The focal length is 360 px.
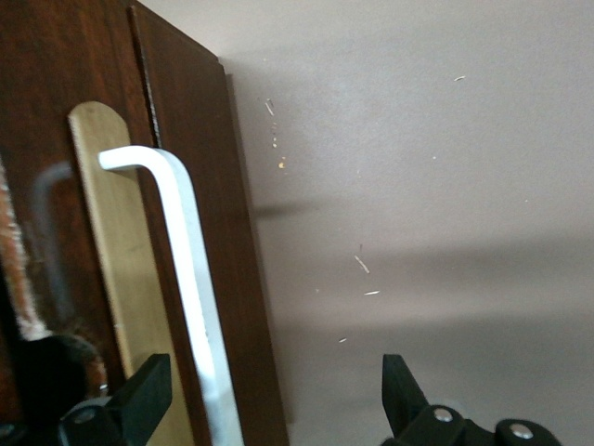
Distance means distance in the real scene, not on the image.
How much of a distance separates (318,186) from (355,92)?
7.4 cm

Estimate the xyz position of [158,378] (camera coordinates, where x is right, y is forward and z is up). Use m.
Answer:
(-0.055, 0.138, -0.058)

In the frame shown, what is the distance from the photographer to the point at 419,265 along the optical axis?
0.269m

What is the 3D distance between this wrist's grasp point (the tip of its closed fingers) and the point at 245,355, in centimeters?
9.0

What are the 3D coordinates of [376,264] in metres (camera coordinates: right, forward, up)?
(0.059, 0.277, -0.029)

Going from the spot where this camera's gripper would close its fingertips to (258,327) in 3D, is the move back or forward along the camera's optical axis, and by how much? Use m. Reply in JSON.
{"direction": "forward", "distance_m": 0.115}

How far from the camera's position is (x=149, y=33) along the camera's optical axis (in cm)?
18.8

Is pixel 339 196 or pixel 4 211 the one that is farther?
pixel 339 196

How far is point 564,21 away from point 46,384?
0.327 metres

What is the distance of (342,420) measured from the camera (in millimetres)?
302

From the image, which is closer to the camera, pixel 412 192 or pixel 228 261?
pixel 228 261

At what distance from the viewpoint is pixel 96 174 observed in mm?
138

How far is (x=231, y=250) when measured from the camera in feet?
0.817

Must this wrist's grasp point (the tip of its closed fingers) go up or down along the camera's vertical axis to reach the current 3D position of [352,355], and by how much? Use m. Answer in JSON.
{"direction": "down", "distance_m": 0.042}

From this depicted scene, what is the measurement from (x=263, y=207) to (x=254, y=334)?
0.100 metres

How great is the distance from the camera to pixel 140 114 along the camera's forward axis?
17.3 cm

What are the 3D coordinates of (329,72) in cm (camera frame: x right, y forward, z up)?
(2.2, 26.6, 11.5)

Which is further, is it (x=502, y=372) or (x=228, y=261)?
(x=502, y=372)

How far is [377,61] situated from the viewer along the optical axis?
257 mm

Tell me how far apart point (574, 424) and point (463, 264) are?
5.41 inches

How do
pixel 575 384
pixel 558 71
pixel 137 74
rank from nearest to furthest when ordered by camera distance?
pixel 137 74, pixel 558 71, pixel 575 384

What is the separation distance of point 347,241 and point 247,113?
0.422 ft

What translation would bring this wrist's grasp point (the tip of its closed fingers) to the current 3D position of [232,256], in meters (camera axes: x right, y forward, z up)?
(-0.036, 0.085, 0.042)

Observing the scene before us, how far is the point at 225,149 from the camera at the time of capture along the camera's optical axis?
0.265 meters

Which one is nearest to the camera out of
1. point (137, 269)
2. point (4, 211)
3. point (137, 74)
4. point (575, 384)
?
point (4, 211)

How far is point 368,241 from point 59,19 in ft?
0.722

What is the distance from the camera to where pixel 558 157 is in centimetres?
23.6
